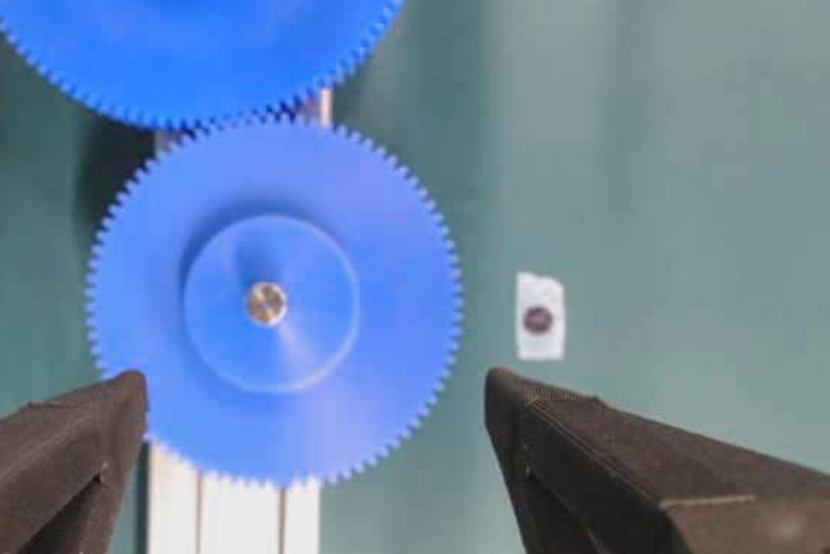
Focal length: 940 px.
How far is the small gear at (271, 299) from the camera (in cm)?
30.7
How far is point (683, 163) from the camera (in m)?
0.350
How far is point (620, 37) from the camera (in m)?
0.348
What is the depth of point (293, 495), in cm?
34.5
